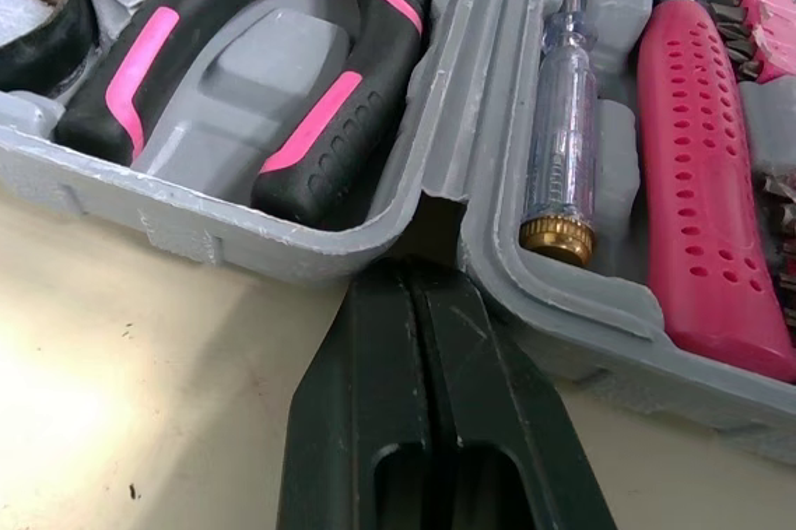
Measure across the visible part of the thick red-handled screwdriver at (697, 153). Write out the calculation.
Real span ~ 2.1 cm
Endpoints: (643, 165), (746, 143)
Span in pixels = sqrt((746 - 643)**2 + (165 - 143)**2) = 105 px
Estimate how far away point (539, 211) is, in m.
0.093
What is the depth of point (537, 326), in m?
0.076
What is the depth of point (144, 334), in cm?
9.5
